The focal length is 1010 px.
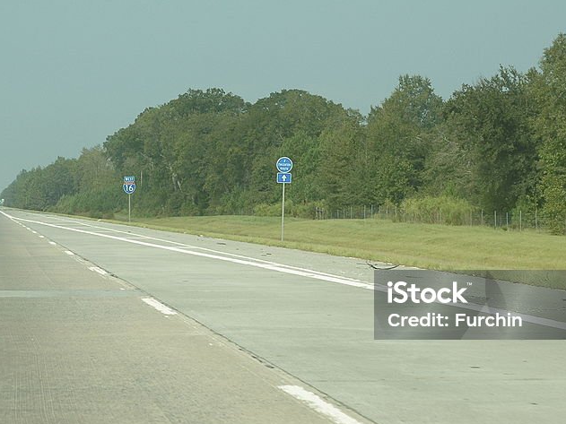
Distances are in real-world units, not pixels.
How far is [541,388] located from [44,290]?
1162 centimetres

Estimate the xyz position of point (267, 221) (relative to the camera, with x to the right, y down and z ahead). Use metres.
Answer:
(-1.17, 0.76, 77.26)

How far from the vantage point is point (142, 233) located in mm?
55992

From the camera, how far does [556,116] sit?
66172 millimetres

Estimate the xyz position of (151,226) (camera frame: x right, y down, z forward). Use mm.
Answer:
(-9601, 1045, 73400)

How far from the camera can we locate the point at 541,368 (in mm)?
9768

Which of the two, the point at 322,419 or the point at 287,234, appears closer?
the point at 322,419

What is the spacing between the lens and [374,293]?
58.4ft

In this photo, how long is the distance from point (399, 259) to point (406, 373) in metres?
18.7

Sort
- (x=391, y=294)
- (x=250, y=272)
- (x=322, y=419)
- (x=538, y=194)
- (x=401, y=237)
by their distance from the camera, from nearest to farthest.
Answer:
1. (x=322, y=419)
2. (x=391, y=294)
3. (x=250, y=272)
4. (x=401, y=237)
5. (x=538, y=194)

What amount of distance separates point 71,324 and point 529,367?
6.23m

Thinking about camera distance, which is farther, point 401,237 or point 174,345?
point 401,237

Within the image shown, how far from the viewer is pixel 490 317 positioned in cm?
1382

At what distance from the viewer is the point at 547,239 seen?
4287 cm

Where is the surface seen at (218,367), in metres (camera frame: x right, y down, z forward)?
(-0.63, 1.51, 9.82)

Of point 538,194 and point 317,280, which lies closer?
point 317,280

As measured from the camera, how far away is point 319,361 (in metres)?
10.2

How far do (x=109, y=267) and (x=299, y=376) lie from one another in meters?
16.3

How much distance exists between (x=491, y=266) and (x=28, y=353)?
17.4 metres

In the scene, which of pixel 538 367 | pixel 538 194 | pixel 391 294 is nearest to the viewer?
pixel 538 367

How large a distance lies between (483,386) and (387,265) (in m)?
15.9

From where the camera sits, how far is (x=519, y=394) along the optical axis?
27.5 feet

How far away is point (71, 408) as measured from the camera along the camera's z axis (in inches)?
304
